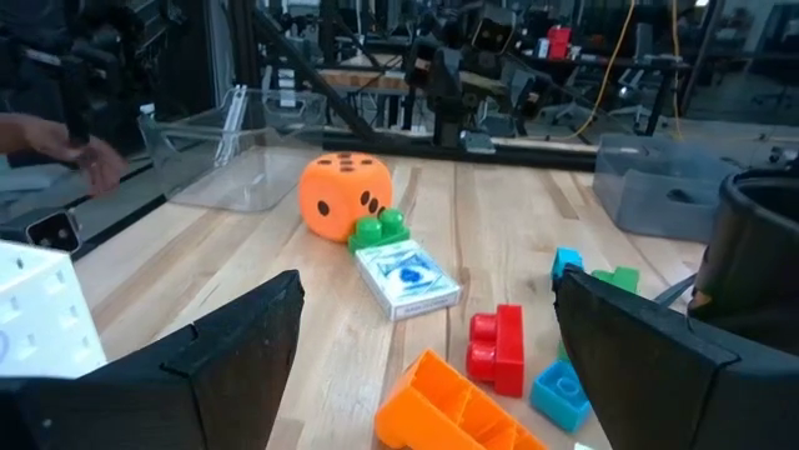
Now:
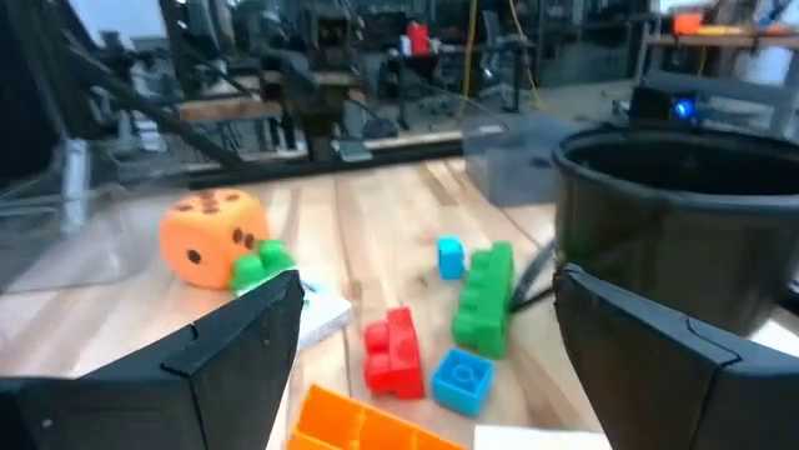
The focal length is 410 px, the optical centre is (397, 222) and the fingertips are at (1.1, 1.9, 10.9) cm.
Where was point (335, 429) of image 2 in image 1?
[443, 397]
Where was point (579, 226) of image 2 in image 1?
[739, 271]
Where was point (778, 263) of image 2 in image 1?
out of view
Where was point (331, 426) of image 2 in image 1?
[440, 392]
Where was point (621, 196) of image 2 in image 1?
out of view
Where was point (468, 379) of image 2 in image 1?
[573, 393]
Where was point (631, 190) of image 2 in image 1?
out of view
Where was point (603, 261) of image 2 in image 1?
[761, 315]
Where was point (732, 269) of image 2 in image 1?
out of view
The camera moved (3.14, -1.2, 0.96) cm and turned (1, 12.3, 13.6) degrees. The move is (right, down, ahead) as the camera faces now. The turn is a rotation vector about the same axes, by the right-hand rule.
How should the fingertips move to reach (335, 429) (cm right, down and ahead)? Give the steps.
Match in image 1: (443, 397)
Lens distortion: small
With the camera's turn undone = (443, 397) rotated by (-1, -12.3, -13.6) degrees = (396, 398)
Shift in x = 396 − 335 = 61 px
Pixels from centre = 396 − 397 = -1 px
Depth = (focal length × move right − pixels from centre × move ahead) ÷ shift = (410 × 3.14 − (-1) × 0.96) ÷ 61 = (1287.4 − (-0.96)) ÷ 61 = 1288.36 ÷ 61 = 21.1 cm
Right of the camera = (x − centre x) × depth ÷ focal length = (335 − 397) × 21.1 ÷ 410 = -3.2 cm
Down from the camera = (y − centre y) × depth ÷ focal length = (429 − 222) × 21.1 ÷ 410 = 10.7 cm
From the fingertips = (right, down, depth) − fingertips = (-3.2, 10.7, 21.1) − (1.1, 1.9, 10.9) = (-4.3, 8.8, 10.2) cm
Would closing now pinch that exact spot? no
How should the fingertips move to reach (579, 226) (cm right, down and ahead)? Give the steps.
Match in image 1: (739, 271)
Lens distortion: small, but the parallax is too slight for a reliable depth
Depth ≈ 28.4 cm
Right of the camera = (x − centre x) × depth ÷ focal length = (579 − 397) × 28.4 ÷ 410 = 12.6 cm
Down from the camera = (y − centre y) × depth ÷ focal length = (226 − 222) × 28.4 ÷ 410 = 0.3 cm
From the fingertips = (right, down, depth) − fingertips = (12.6, 0.3, 28.4) − (1.1, 1.9, 10.9) = (11.5, -1.6, 17.5) cm
Would closing now pinch that exact spot? no
